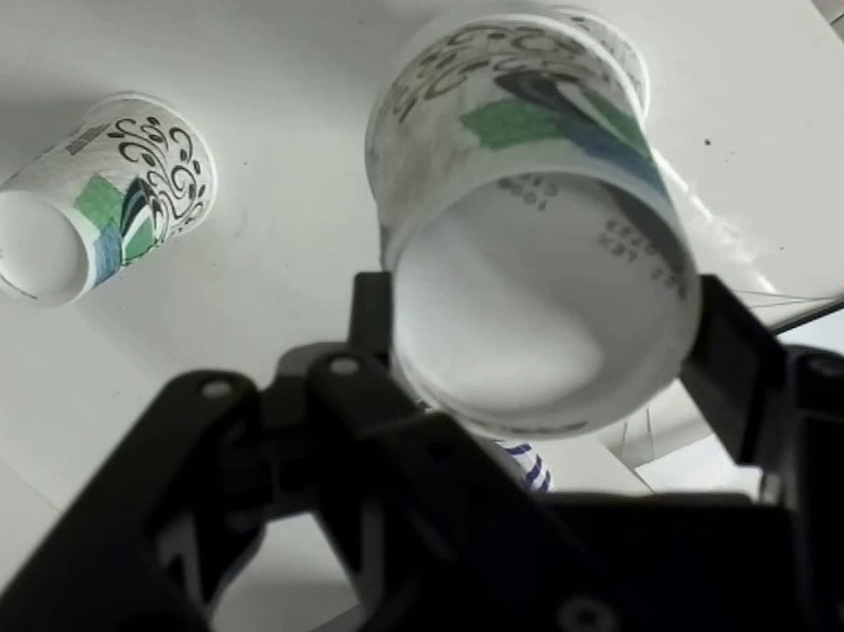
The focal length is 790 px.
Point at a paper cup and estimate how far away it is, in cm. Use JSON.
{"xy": [113, 192], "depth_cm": 37.6}
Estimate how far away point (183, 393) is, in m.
0.115
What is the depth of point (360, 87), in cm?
41.7
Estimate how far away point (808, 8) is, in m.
0.363
